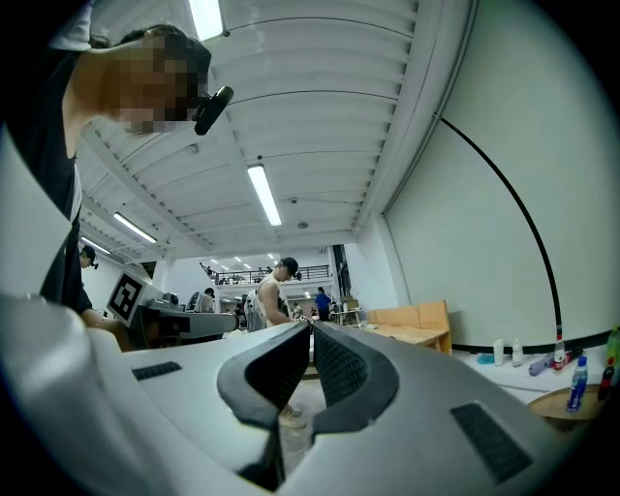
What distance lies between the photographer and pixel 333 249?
4.135 m

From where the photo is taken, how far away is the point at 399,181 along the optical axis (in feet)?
5.867

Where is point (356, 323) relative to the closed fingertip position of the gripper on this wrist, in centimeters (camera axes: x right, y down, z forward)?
(102.4, 162.6, 299.5)

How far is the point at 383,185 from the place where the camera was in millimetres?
1931

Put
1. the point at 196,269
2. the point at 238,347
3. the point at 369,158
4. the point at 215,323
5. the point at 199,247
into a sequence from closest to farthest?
the point at 238,347
the point at 215,323
the point at 369,158
the point at 199,247
the point at 196,269

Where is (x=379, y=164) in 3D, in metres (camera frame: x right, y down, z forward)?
(0.965, -1.240, 1.812)

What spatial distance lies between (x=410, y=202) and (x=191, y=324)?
227.3 cm

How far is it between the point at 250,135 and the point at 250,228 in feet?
6.744

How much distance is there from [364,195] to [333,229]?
1.203 metres

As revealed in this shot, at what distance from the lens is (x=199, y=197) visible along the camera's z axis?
6.728 ft

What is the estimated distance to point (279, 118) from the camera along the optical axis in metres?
1.237

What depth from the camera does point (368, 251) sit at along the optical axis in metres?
2.848

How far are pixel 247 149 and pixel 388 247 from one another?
2.480 m

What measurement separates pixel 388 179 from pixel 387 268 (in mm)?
1329

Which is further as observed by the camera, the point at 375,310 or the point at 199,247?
the point at 199,247

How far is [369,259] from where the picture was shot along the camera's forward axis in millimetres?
2819

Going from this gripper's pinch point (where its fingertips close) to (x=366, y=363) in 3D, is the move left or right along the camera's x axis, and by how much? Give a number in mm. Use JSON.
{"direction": "right", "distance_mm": 33}

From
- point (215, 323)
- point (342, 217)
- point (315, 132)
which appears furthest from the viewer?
point (342, 217)

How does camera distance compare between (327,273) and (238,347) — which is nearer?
(238,347)

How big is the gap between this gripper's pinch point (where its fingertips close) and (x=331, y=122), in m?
1.937

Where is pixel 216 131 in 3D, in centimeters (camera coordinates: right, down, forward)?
(-100.2, -125.3, 111.6)

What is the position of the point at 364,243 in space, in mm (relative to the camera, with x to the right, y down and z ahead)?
(1133, -147, 3032)

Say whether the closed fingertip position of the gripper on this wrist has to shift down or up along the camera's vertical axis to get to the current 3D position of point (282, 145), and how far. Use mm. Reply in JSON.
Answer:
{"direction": "up", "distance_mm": 1335}

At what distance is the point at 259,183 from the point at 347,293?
3383mm

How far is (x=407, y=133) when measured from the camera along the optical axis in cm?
117.1

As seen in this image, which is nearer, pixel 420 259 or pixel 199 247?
pixel 420 259

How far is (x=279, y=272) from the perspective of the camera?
126.2 cm
